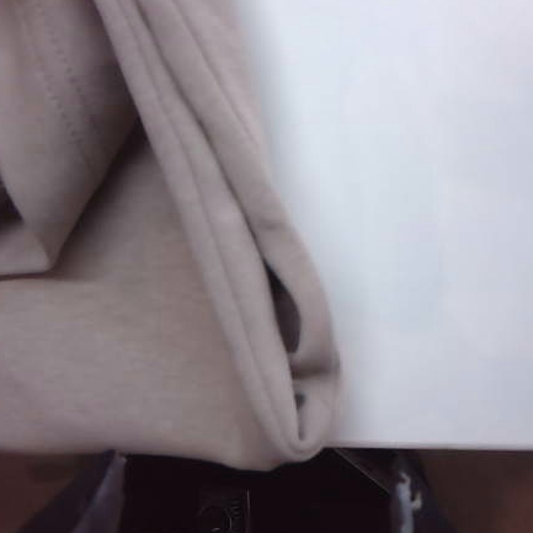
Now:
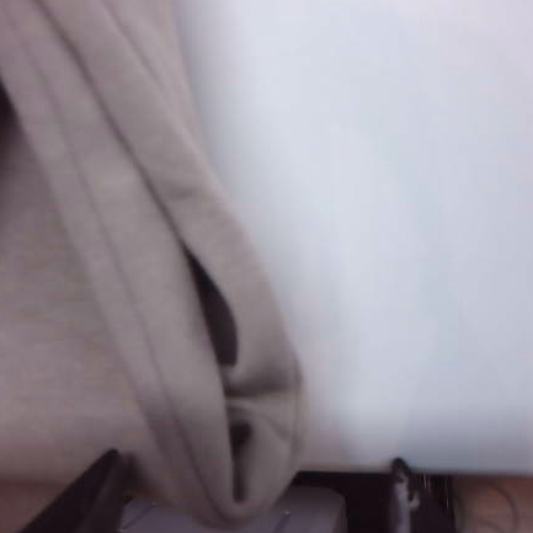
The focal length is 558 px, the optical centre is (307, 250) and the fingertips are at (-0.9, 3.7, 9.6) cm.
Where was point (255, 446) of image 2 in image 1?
[308, 409]
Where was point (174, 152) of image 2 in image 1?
[268, 199]
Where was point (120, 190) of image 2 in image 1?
[229, 223]
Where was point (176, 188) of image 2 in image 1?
[267, 223]
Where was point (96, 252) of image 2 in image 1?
[212, 263]
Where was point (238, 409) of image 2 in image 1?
[297, 384]
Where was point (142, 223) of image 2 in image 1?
[243, 245]
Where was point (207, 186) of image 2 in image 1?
[288, 222]
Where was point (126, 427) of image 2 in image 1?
[198, 405]
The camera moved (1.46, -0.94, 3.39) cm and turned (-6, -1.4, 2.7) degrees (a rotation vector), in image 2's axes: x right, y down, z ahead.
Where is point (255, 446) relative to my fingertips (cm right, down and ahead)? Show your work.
Same point in image 1: (308, 409)
Lens distortion: small
Corrected for the turn = (308, 409) rotated by (6, 1.4, -2.7) degrees = (327, 347)
Parallax in y = 347 − 446 = -99 px
Pixels from centre = 347 − 250 = 97 px
Depth = (focal length × move down − pixels from centre × move ahead) / parallax = (558 × (-0.94) − 97 × 3.39) / (-99) = (-524.52 − 328.83) / (-99) = -853.35 / (-99) = 8.6 cm
Right of the camera = (x − centre x) × depth / focal length = (255 − 307) × 8.6 / 558 = -0.8 cm
Down from the camera = (y − centre y) × depth / focal length = (446 − 250) × 8.6 / 558 = 3.0 cm
Offset = (right, down, depth) − fingertips = (-0.8, 3.0, 8.6) − (-0.9, 3.7, 9.6) = (0.1, -0.7, -1.0) cm
Is that point where the fingertips would close? maybe
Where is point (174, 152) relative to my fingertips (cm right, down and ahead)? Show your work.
Same point in image 1: (268, 199)
Lens distortion: small
Corrected for the turn = (268, 199) rotated by (6, 1.4, -2.7) degrees = (277, 141)
Parallax in x = 277 − 174 = 103 px
Pixels from centre = 277 − 307 = -30 px
Depth = (focal length × move right − pixels from centre × move ahead) / parallax = (558 × 1.46 − (-30) × 3.39) / 103 = (814.68 − (-101.7)) / 103 = 916.38 / 103 = 8.9 cm
Right of the camera = (x − centre x) × depth / focal length = (174 − 307) × 8.9 / 558 = -2.1 cm
Down from the camera = (y − centre y) × depth / focal length = (152 − 250) × 8.9 / 558 = -1.6 cm
Offset = (right, down, depth) − fingertips = (-2.1, -1.6, 8.9) − (-0.9, 3.7, 9.6) = (-1.2, -5.3, -0.7) cm
Is that point where the fingertips would close? no
